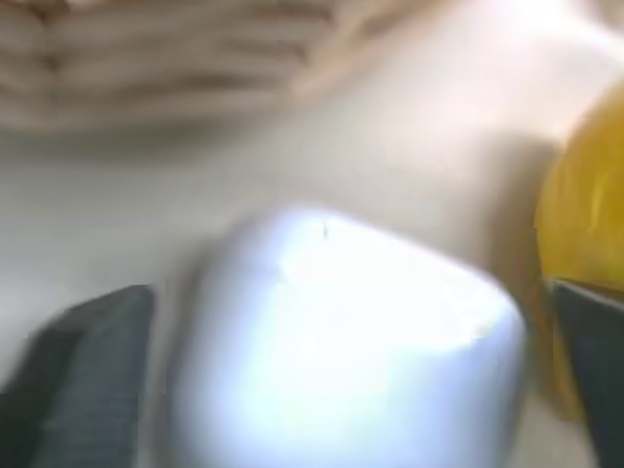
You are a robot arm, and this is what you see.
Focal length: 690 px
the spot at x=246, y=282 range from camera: 97 mm.
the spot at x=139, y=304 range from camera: 91 mm.
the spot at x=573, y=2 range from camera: 164 mm.
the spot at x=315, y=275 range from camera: 97 mm.
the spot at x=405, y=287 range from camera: 101 mm.
